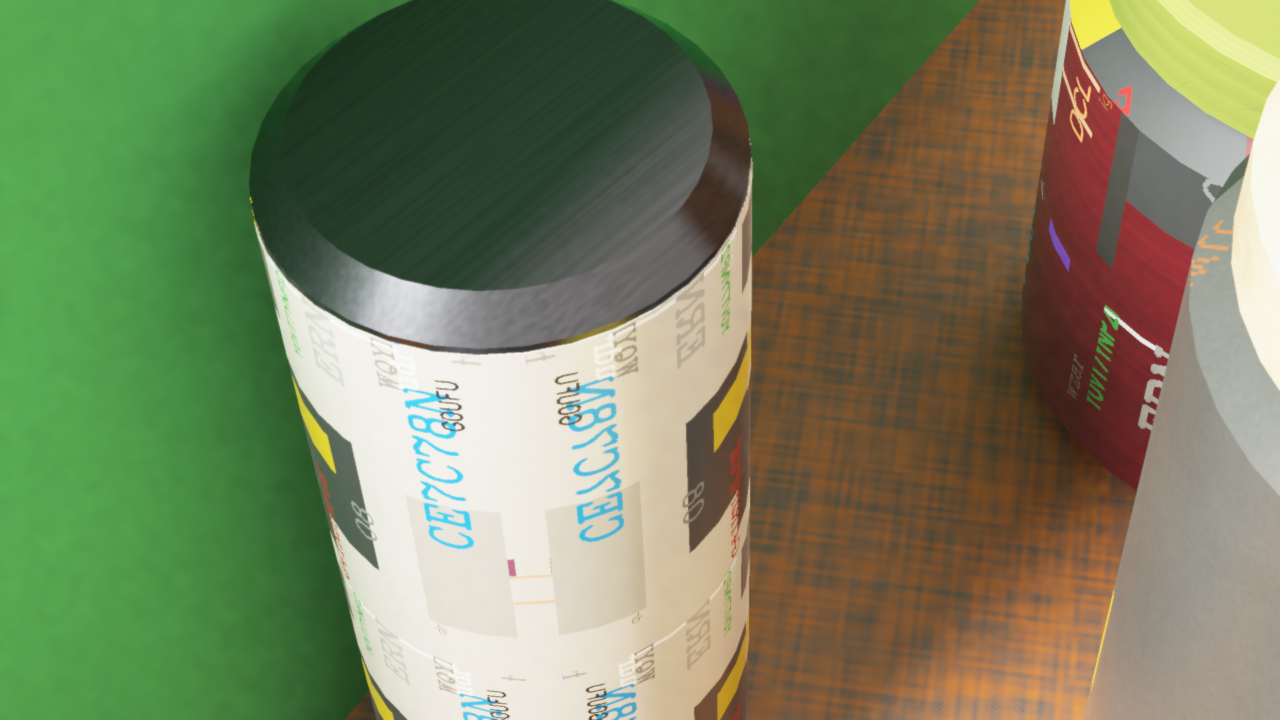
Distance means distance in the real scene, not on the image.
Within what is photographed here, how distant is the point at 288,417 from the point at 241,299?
2.6 cm

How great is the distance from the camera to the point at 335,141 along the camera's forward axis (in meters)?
0.233

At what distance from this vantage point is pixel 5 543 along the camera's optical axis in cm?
25.1

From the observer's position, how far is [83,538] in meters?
0.263

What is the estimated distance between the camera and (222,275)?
0.863ft

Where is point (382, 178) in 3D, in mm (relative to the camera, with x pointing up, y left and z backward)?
(19, 26, -230)

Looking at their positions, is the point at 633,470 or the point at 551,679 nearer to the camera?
the point at 633,470

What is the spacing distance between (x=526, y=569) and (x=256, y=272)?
0.167ft

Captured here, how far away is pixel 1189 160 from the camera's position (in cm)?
30.4

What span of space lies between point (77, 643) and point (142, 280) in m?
0.050

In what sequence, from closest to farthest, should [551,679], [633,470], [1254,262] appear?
[1254,262] → [633,470] → [551,679]

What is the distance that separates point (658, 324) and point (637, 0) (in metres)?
0.105

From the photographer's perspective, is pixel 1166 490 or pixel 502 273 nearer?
pixel 502 273

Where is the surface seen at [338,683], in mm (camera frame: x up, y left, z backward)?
(-48, 45, -336)

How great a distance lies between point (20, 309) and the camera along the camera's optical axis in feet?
0.770

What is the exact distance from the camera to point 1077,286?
1.127 feet

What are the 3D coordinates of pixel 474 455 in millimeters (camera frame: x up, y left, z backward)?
(-10, 17, -234)

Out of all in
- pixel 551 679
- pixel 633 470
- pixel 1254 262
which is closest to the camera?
pixel 1254 262

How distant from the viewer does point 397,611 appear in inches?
10.50

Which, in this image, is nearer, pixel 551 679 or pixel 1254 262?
pixel 1254 262

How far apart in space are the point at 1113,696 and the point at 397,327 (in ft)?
0.362

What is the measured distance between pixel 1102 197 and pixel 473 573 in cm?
12.3

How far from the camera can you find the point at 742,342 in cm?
24.9
